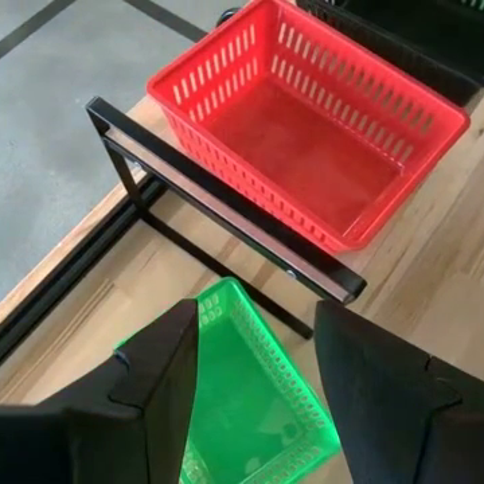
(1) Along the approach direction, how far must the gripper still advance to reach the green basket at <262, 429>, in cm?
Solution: 19.3 centimeters
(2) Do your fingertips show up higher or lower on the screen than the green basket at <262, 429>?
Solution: Higher
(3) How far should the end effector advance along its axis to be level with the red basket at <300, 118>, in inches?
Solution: 10.5 inches
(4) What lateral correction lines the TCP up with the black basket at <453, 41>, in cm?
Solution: 16.7 centimeters right
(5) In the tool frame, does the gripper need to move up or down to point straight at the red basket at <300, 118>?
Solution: Up
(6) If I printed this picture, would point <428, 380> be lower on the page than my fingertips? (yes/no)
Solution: Yes
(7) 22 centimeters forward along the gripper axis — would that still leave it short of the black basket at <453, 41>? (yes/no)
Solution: Yes
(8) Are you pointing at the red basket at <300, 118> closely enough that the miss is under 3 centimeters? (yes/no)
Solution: No
